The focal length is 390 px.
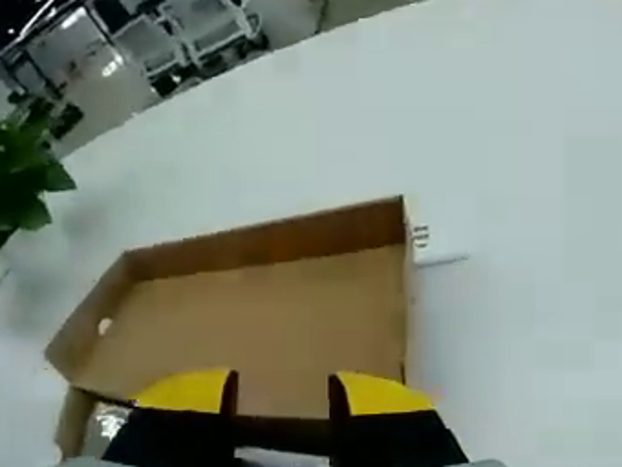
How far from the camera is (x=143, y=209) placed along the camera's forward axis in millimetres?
620

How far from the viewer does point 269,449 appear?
225 mm

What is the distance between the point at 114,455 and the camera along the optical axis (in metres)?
0.063

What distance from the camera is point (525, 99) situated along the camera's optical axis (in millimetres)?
394

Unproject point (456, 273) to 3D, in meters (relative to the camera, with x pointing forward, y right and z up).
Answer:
(0.314, 0.125, -0.036)

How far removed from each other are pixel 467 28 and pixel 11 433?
990mm

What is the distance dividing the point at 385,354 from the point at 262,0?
9.608 feet

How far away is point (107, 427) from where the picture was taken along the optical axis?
267 millimetres

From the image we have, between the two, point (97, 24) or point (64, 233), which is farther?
point (97, 24)

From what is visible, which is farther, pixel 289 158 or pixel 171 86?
pixel 171 86

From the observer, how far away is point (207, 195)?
55.7cm

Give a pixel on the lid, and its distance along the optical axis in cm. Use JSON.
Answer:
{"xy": [268, 323], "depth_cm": 28.6}

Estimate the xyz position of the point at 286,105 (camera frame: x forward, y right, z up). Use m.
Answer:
(0.625, -0.039, 0.215)

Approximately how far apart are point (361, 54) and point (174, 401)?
26.15 inches

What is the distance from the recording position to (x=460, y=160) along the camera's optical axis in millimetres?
388

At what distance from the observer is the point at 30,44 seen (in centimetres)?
416.9

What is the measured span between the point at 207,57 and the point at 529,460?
2963 millimetres

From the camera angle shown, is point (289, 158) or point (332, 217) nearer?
point (332, 217)
